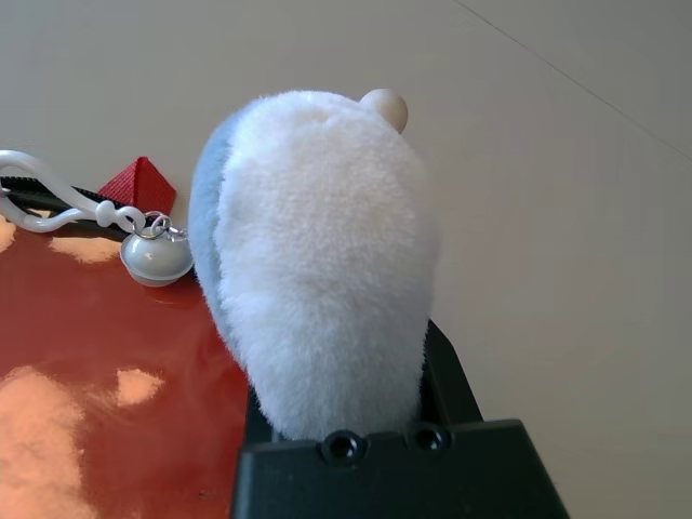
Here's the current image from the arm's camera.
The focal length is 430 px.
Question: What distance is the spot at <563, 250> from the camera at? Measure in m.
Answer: The camera is 0.222 meters from the spot at <563, 250>.

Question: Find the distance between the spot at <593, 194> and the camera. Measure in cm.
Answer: Somewhere near 24.1 centimeters.

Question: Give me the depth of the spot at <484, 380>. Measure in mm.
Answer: Approximately 187 millimeters.

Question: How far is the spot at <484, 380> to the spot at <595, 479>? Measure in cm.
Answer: They're about 6.6 centimeters apart.

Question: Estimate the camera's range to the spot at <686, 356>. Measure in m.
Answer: Somewhere near 0.221 meters.

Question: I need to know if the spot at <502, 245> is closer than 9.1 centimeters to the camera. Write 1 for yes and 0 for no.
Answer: 0

